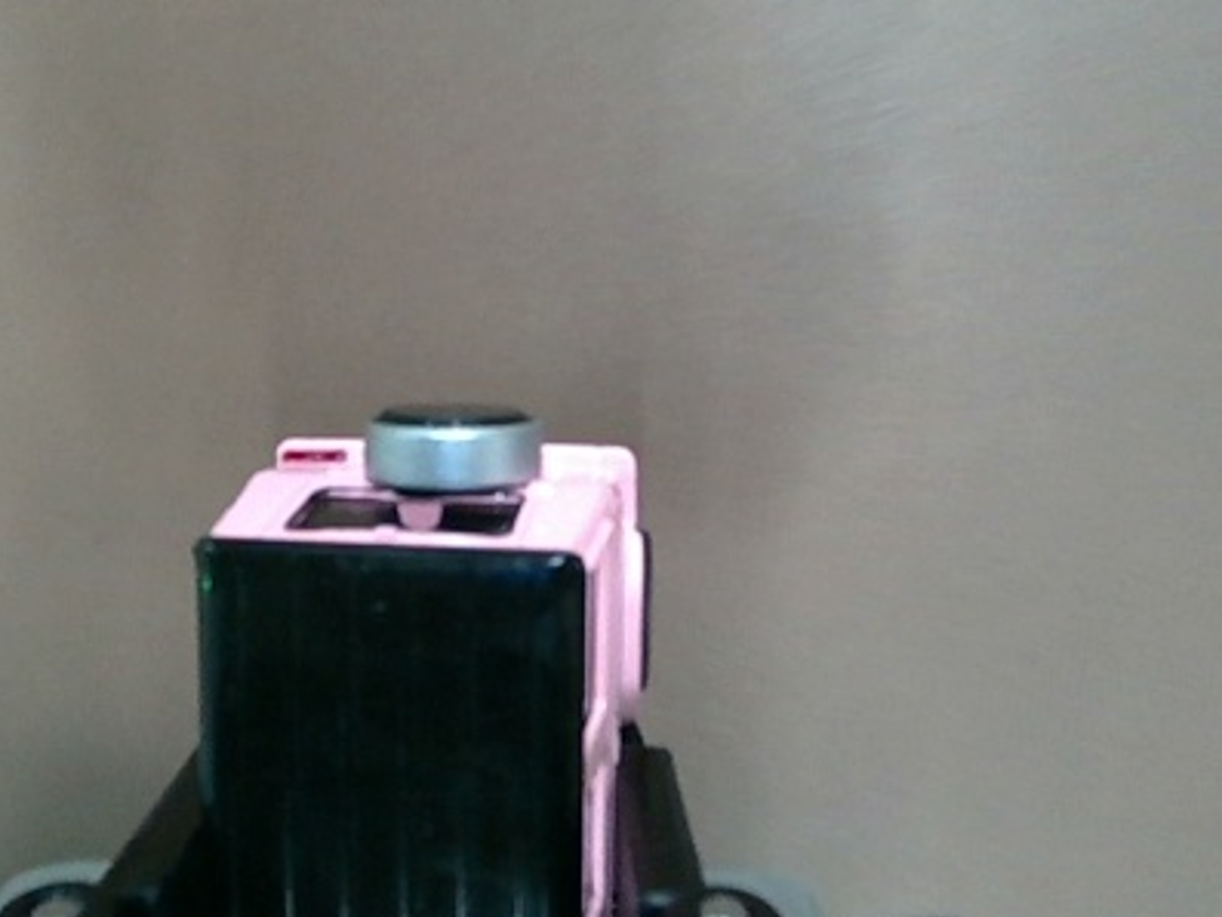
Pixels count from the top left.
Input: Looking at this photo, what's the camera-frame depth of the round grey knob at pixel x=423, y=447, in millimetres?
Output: 134
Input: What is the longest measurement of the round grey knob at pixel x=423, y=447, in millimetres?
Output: 20
